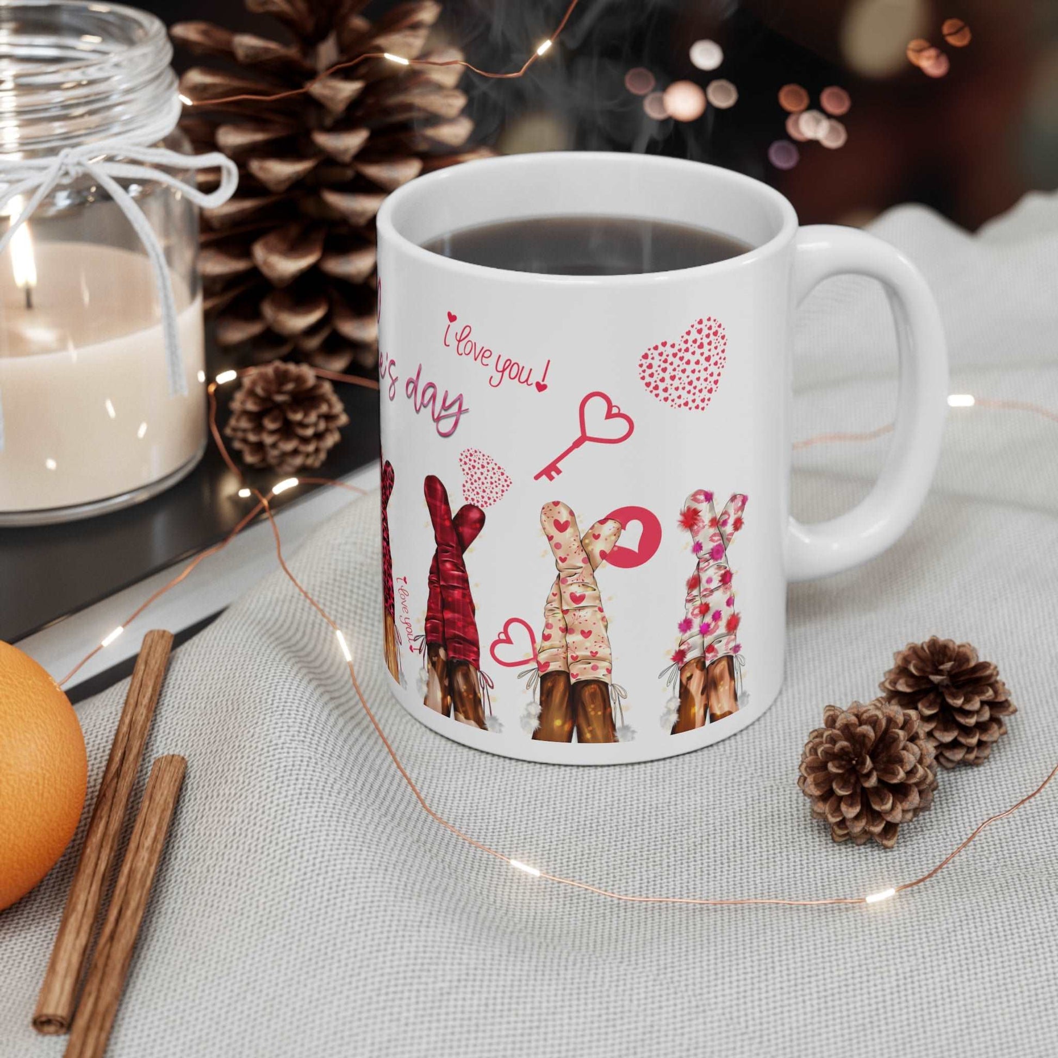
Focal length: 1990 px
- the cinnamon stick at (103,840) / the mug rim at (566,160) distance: 169 millimeters
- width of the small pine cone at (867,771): 26 millimeters
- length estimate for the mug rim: 83 millimeters
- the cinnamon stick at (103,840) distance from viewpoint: 374 millimeters
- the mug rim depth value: 420 millimeters
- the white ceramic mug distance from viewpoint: 373 millimeters
